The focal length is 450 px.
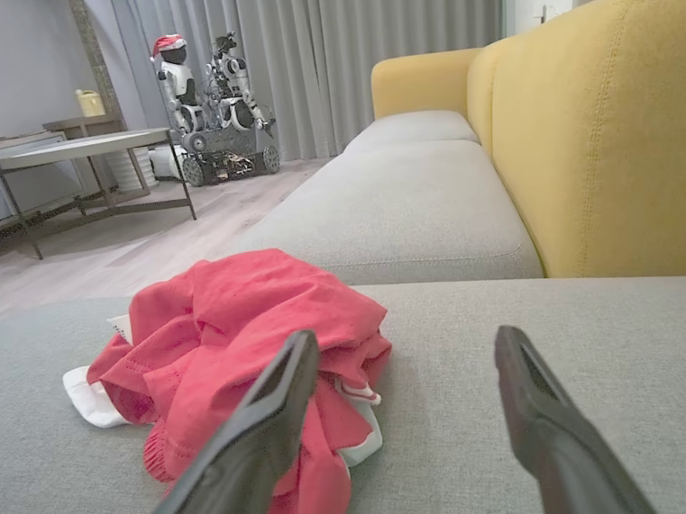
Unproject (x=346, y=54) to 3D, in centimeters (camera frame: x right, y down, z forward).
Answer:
(4.1, -158.1, 368.3)

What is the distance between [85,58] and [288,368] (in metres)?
4.20

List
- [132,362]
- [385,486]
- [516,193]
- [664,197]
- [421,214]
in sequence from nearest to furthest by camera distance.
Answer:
[385,486], [132,362], [664,197], [421,214], [516,193]

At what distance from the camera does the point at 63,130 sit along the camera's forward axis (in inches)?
114.92

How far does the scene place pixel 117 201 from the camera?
3.22m

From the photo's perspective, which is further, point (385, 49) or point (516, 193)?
point (385, 49)

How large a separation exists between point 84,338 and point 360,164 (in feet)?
3.07

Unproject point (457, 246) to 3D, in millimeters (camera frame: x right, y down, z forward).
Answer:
(180, -17, 689)

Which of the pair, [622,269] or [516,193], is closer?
[622,269]

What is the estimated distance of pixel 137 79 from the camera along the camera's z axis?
13.535ft

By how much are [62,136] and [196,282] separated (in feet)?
10.17

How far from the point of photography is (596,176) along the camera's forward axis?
1.795ft

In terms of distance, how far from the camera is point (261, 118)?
3549mm

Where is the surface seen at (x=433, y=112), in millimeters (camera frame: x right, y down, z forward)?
(525, -830, 2621)

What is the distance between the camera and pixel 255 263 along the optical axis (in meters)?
0.30

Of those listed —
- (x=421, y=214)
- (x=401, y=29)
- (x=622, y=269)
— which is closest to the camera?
(x=622, y=269)

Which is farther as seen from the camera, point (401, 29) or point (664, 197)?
point (401, 29)

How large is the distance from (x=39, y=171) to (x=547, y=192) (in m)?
2.79

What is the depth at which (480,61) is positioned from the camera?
1.97m

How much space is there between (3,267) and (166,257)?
85.1 centimetres

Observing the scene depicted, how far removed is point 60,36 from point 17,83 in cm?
57.1

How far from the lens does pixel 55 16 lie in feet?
11.06

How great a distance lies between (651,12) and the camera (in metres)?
0.48
